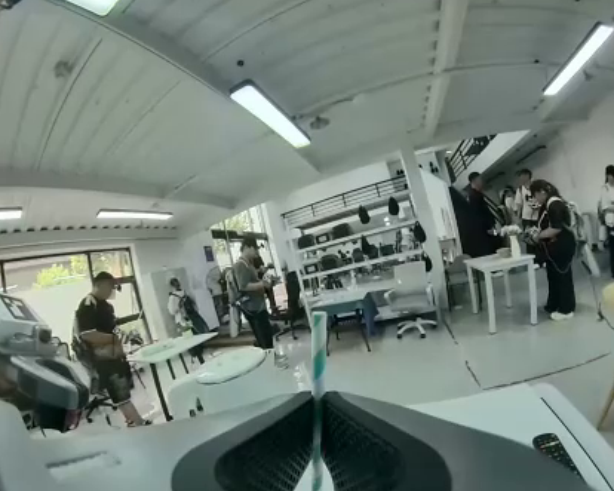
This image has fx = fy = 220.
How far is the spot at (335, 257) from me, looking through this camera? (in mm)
3506 mm.
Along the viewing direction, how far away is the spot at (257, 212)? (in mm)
5386 mm.
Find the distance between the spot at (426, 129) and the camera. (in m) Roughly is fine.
3.13 m.
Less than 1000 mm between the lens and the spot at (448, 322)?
No.
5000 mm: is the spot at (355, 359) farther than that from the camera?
No.
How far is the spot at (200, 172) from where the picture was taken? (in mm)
3132 mm.
